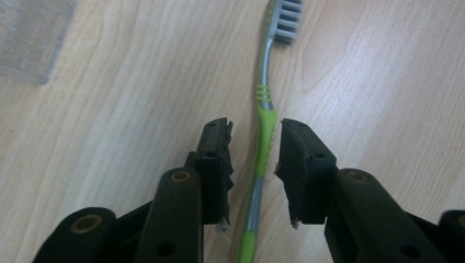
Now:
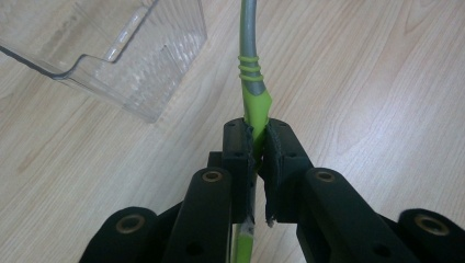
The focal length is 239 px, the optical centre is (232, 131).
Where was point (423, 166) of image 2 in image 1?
[415, 92]
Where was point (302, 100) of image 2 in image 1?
[249, 22]
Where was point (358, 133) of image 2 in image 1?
[328, 59]
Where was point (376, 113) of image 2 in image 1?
[352, 28]
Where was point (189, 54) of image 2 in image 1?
out of view
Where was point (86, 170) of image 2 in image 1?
out of view
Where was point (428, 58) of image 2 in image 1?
out of view
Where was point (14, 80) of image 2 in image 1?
out of view
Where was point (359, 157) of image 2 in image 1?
[332, 92]
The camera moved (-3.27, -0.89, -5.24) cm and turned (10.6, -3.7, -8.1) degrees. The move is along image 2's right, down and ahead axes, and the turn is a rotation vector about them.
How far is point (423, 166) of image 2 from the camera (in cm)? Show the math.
In image 1: (415, 92)
Lens distortion: small
Without the rotation = (415, 92) rotated by (-10.6, 3.7, 8.1) degrees = (441, 164)
Shift in x = 441 − 423 = 18 px
Pixels from centre = 441 − 232 = 209 px
Depth = (focal length × move right − pixels from centre × move ahead) ÷ shift = (239 × (-3.27) − 209 × (-5.24)) ÷ 18 = (-781.53 − (-1095.16)) ÷ 18 = 313.63 ÷ 18 = 17.4 cm
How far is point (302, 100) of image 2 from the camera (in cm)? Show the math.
In image 1: (249, 22)
Lens distortion: small
Without the rotation = (249, 22) rotated by (-10.6, 3.7, 8.1) degrees = (274, 75)
Shift in x = 274 − 302 = -28 px
Pixels from centre = 274 − 232 = 42 px
Depth = (focal length × move right − pixels from centre × move ahead) ÷ shift = (239 × (-3.27) − 42 × (-5.24)) ÷ (-28) = (-781.53 − (-220.08)) ÷ (-28) = -561.45 ÷ (-28) = 20.1 cm
